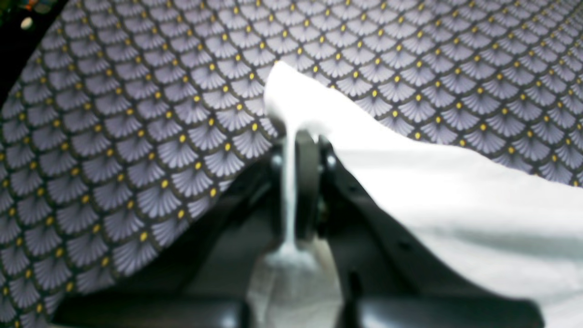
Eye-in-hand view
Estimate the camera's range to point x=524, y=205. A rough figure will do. Somewhere near 0.17 metres.
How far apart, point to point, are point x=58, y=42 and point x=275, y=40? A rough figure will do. I get 0.24 metres.
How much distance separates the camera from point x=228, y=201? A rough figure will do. Estimated at 0.08 metres.
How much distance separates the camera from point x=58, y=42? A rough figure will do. Its depth is about 0.27 metres.
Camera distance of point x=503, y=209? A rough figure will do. Its depth is about 0.17 metres.
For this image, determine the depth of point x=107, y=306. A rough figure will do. Depth: 0.04 metres.
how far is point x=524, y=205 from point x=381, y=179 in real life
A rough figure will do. Roughly 0.10 metres.
